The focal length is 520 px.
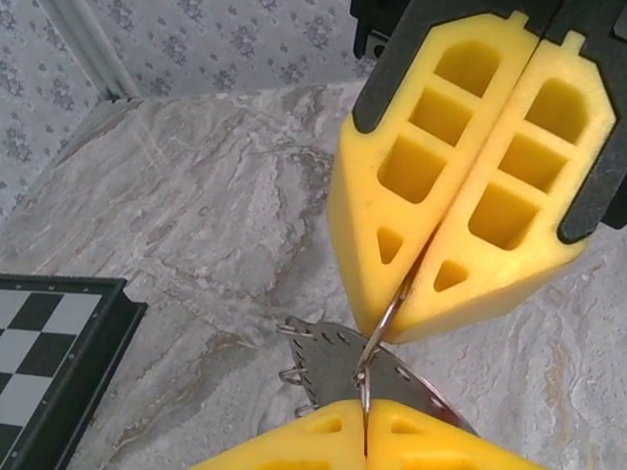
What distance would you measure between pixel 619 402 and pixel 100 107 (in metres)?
0.804

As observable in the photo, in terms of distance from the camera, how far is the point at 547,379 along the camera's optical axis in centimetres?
35.8

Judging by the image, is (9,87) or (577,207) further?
(9,87)

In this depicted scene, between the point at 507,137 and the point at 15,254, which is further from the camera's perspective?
the point at 15,254

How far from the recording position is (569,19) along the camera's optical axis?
0.098 metres

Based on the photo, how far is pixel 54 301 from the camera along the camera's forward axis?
48.8 cm

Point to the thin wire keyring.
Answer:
[378,335]

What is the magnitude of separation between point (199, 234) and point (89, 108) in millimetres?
425

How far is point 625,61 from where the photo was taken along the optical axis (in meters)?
0.095

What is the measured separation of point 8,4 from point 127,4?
0.487 ft

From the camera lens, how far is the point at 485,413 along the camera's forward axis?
35.4 centimetres

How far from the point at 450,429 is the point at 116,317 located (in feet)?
1.466

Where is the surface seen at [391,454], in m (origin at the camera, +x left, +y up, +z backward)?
(-0.011, -0.030, -0.070)

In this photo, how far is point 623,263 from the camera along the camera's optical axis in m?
0.401

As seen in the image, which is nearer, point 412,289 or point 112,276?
point 412,289

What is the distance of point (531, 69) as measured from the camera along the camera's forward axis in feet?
0.316

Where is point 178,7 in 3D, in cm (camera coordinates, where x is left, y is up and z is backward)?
(19.2, 32.7, -75.9)

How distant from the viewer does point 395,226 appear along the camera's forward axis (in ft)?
0.310
